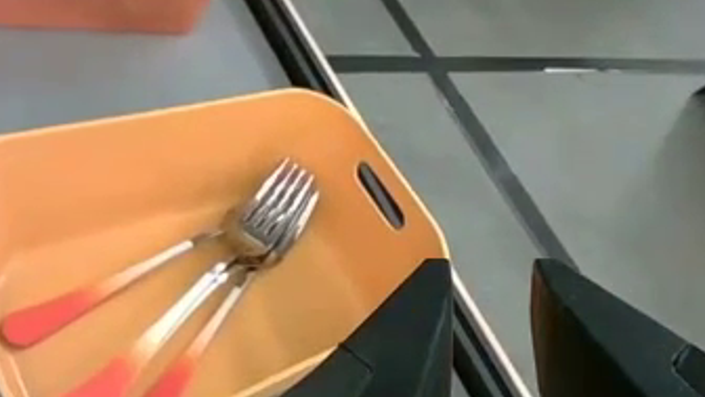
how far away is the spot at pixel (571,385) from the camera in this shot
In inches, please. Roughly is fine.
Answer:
3 inches
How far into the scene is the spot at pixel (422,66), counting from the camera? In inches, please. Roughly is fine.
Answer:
83 inches
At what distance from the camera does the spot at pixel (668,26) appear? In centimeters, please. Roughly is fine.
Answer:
303 centimeters
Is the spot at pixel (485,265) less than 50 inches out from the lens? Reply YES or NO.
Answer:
NO
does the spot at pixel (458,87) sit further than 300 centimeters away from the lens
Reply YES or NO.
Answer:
NO
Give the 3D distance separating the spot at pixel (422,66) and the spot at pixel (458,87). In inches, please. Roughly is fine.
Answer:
5 inches
